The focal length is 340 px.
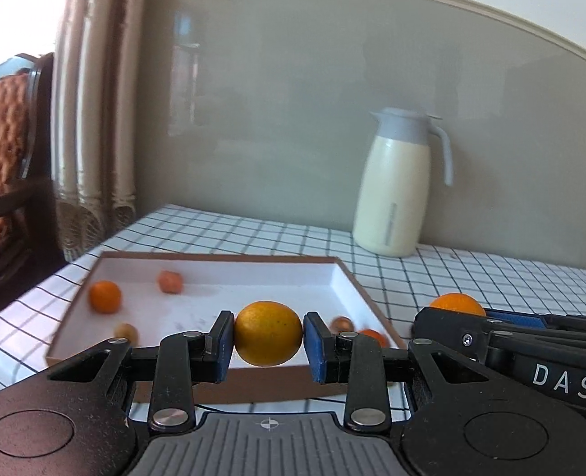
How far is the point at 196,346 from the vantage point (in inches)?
3.98

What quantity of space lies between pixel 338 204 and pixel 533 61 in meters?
0.585

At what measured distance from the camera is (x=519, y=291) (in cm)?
52.2

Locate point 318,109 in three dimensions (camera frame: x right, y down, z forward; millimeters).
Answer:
(54, -262, 655)

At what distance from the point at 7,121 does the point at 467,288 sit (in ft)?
3.567

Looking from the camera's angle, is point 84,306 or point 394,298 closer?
point 84,306

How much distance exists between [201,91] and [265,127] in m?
0.166

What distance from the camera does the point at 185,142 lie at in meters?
0.709

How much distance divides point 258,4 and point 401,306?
649 millimetres

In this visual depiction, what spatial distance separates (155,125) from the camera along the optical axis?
0.703 metres

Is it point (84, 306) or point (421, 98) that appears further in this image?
point (421, 98)

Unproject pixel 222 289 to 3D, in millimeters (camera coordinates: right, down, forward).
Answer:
(-92, 67, 432)

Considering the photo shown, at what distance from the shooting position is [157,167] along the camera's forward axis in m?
0.734

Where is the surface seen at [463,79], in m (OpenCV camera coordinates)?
(0.364, -0.330, 0.588)

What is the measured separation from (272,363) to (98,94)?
2.259ft

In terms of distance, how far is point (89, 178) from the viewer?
61.8 cm

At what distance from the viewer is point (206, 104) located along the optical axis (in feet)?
2.223

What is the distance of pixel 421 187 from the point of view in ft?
1.883

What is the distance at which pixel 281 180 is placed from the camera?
0.712 m

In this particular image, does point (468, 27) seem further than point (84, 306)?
Yes

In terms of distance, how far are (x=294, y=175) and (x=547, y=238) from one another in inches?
25.55

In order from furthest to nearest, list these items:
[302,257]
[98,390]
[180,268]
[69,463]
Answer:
1. [302,257]
2. [180,268]
3. [98,390]
4. [69,463]

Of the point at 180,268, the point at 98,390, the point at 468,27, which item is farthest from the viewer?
the point at 468,27
